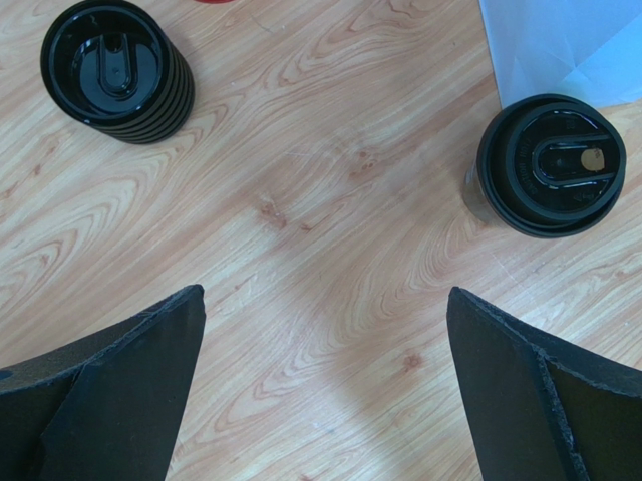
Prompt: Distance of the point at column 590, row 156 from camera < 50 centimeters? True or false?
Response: True.

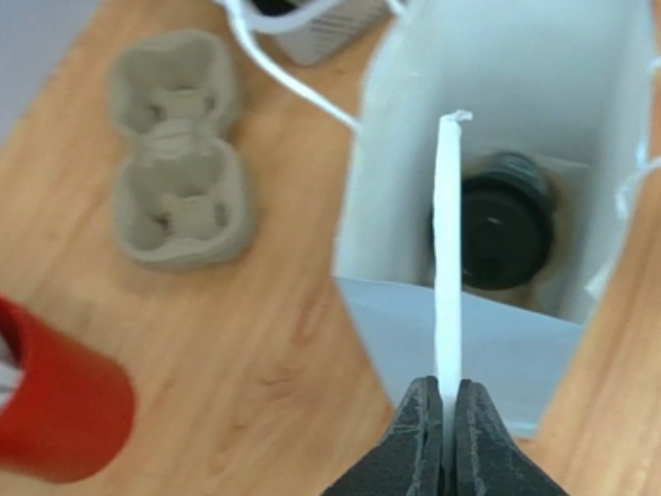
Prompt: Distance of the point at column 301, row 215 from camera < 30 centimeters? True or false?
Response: False.

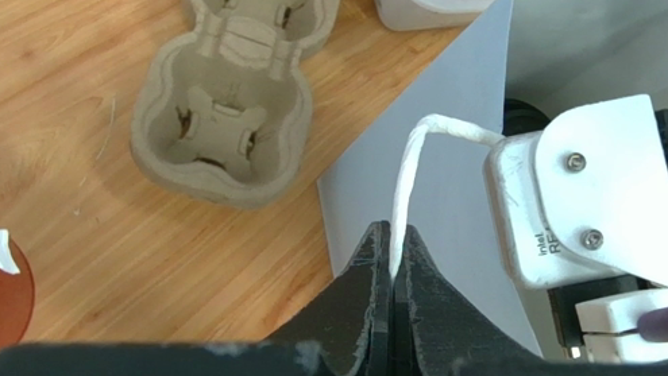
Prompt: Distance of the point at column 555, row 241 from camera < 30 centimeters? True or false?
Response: True.

